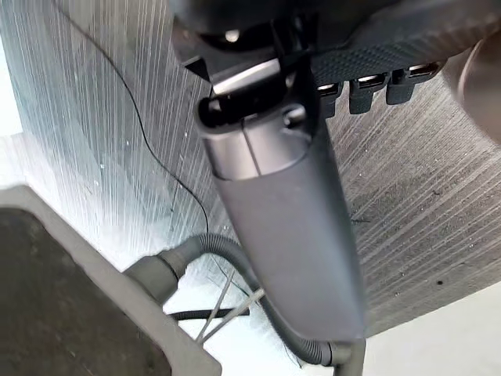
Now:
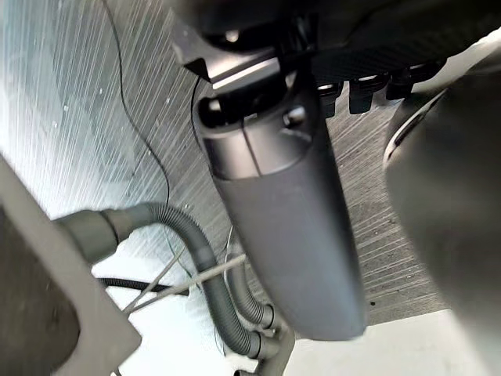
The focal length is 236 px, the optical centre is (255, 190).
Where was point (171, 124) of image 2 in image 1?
[193, 156]
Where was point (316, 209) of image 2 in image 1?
on the gripper
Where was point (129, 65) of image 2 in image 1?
[146, 113]
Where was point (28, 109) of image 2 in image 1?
[71, 175]
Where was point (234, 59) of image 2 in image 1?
moved
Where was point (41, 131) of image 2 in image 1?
[86, 191]
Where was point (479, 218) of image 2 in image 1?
moved
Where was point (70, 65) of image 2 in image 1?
[97, 128]
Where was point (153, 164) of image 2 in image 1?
[186, 196]
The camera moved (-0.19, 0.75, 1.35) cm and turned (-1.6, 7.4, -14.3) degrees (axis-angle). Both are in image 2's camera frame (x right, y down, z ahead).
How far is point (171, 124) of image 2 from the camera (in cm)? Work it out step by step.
Match in image 1: (193, 156)
Lens distortion: small
Without the rotation = (193, 156) rotated by (1.6, -7.4, 14.3) degrees = (171, 129)
Parallax in y = 129 − 124 = 5 px, too small to triangulate
Depth by eye ≈ 74.5 cm
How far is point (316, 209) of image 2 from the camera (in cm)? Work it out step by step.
Match in image 1: it moves with the camera, so can't triangulate
Depth by eye ≈ 5.1 cm
